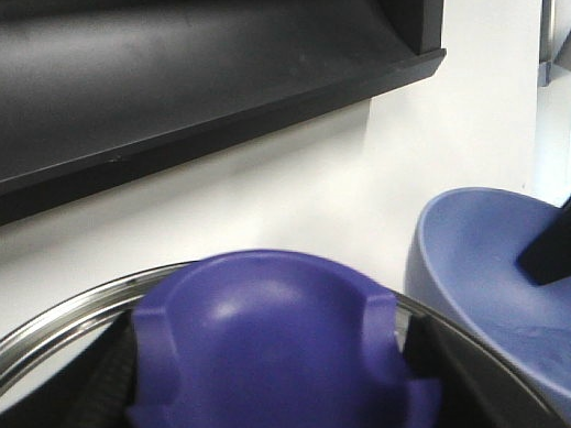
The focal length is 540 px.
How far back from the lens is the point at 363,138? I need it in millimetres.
528 mm

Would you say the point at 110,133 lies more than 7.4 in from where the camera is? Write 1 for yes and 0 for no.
1

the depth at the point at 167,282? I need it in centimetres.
11.6 cm

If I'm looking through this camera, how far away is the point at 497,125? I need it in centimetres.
72.4 cm

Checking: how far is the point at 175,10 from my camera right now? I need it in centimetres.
32.7 cm

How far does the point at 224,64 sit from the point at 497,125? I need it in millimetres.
503 mm

